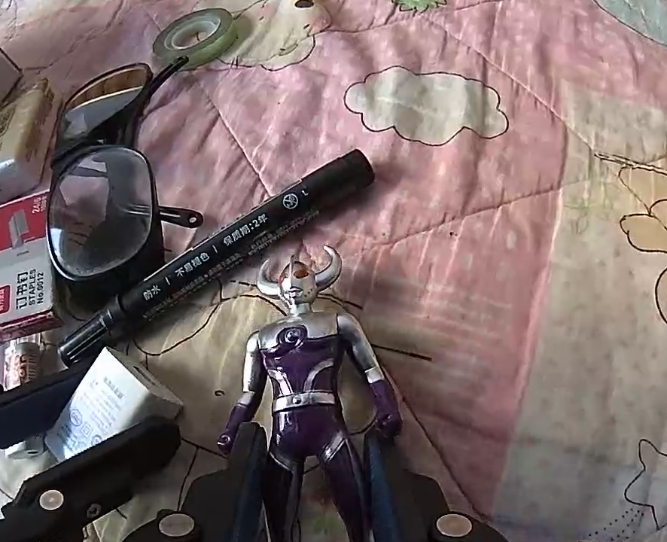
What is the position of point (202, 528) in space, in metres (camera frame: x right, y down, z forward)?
(-0.024, 0.047, 0.073)

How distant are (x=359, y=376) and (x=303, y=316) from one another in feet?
0.09

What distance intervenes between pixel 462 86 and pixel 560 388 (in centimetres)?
12.8

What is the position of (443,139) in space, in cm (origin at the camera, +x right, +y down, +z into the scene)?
(4.2, -5.1, 17.1)

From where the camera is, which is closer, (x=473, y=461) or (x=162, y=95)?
(x=473, y=461)

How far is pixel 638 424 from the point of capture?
11.5 centimetres

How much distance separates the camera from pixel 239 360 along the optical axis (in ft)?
0.48

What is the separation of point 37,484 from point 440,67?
0.21m

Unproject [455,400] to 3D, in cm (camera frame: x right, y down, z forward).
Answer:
(3.6, 3.7, 13.0)

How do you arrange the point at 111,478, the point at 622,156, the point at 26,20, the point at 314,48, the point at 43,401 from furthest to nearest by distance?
the point at 26,20, the point at 314,48, the point at 622,156, the point at 43,401, the point at 111,478

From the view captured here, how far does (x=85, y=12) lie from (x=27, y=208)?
0.756ft

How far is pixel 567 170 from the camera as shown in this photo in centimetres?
15.6

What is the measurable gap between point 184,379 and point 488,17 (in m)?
0.22

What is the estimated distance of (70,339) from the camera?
6.03 inches

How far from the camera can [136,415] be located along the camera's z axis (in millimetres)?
129

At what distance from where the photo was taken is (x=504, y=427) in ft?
0.41

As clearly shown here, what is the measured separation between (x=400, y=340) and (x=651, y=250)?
0.320 feet

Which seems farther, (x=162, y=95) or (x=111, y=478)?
(x=162, y=95)

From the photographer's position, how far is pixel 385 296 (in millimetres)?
148

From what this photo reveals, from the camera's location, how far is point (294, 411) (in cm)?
11.2

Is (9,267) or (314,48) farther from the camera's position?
(314,48)

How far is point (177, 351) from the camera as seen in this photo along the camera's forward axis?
0.505 feet

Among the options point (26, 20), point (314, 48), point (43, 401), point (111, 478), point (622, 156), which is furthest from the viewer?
point (26, 20)
